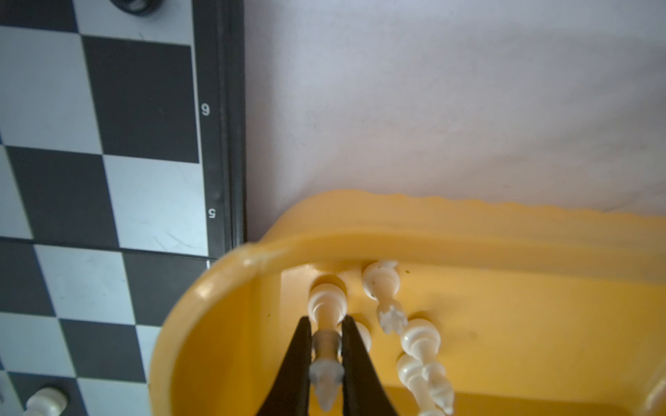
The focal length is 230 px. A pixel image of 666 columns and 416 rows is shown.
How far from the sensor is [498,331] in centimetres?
12.3

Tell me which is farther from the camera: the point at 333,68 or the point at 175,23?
the point at 333,68

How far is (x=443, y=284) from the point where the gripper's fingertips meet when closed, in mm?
65

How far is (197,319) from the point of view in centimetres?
4.7

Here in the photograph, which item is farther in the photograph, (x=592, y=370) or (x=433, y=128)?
(x=592, y=370)

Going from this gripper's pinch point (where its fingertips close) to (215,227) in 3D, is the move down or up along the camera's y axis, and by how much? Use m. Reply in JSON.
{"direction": "up", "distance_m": 0.039}

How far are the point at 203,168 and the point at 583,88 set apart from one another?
5.91 inches

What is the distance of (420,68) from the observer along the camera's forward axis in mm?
92

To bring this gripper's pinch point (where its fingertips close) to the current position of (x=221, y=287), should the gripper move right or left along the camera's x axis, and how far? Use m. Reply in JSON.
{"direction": "left", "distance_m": 0.019}

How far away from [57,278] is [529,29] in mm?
213

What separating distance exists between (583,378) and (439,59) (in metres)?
0.182

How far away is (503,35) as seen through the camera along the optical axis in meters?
0.088

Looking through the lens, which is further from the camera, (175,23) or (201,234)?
(201,234)

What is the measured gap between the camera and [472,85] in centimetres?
9.3

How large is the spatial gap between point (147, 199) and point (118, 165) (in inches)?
0.57

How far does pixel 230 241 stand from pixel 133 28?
0.072 m

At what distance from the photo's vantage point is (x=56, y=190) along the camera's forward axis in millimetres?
89

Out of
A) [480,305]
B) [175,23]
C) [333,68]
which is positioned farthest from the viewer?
[480,305]

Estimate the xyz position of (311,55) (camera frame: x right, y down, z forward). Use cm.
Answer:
(-0.5, -5.2, 9.1)

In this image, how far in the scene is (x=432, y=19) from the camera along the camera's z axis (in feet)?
0.285

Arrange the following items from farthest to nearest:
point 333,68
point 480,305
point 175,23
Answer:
point 480,305 → point 333,68 → point 175,23

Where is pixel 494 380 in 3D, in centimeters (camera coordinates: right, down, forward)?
(9.8, 9.8, 13.3)

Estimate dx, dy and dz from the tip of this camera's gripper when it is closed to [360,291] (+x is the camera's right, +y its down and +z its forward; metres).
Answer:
(0.020, -0.006, 0.024)

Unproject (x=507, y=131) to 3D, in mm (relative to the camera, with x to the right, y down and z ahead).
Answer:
(77, -26, 97)

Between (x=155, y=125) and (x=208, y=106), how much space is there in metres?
0.020

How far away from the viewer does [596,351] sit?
125 millimetres

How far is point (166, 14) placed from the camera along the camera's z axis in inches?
2.81
